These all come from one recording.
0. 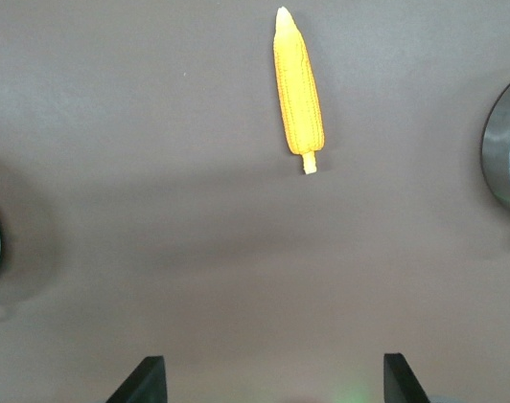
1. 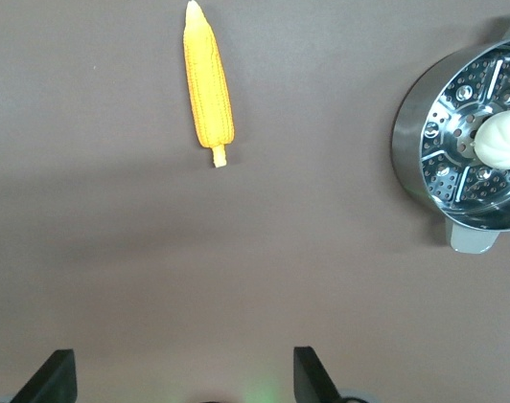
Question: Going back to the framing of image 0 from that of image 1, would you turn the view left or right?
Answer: left

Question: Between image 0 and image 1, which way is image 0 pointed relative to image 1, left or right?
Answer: left

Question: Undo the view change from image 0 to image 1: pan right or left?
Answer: left

